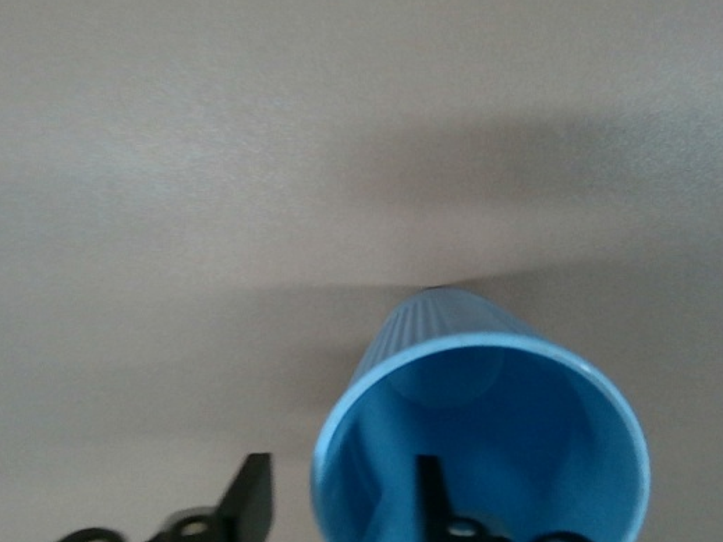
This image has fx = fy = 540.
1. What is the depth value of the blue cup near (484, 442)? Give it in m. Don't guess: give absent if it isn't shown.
0.198
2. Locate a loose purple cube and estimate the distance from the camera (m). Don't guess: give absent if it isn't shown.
absent
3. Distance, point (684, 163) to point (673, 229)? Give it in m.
0.025
